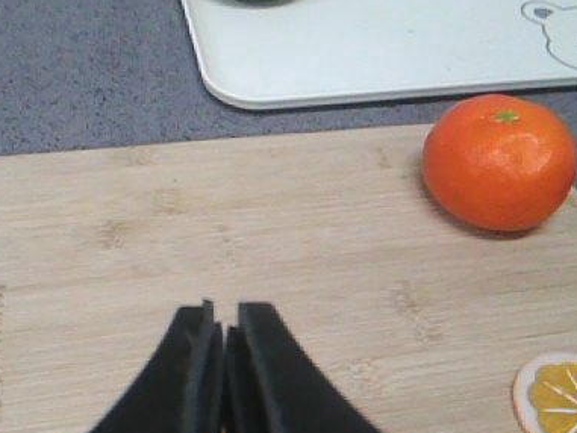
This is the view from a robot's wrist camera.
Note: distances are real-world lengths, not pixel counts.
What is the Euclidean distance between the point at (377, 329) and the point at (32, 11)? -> About 336 mm apart.
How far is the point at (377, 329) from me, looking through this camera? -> It's 339 mm away.
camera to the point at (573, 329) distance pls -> Roughly 353 mm from the viewpoint.
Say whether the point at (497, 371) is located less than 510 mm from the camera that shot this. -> yes
